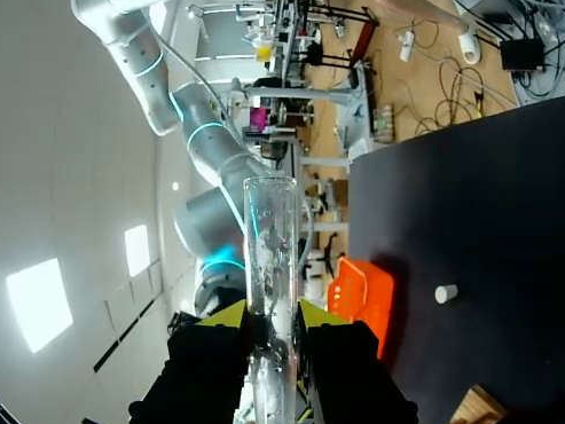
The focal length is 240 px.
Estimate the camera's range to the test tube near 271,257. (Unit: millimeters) 93 mm
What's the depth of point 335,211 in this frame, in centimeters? 230.2 cm
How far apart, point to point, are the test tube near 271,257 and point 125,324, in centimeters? 309.7 cm
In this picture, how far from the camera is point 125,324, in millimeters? 2210 mm
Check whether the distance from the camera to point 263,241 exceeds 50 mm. yep
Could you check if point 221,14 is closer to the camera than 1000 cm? yep
